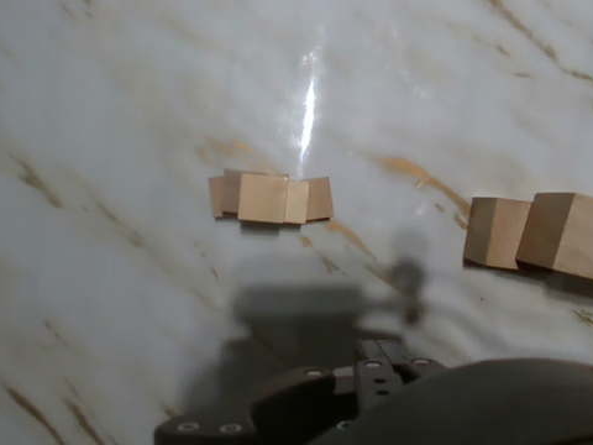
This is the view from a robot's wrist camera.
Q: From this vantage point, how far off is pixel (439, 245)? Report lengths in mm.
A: 445mm
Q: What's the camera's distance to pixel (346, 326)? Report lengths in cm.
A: 45cm
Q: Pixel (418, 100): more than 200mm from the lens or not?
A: Yes
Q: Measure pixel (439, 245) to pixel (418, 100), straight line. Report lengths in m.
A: 0.11m
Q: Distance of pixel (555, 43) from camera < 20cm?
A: No
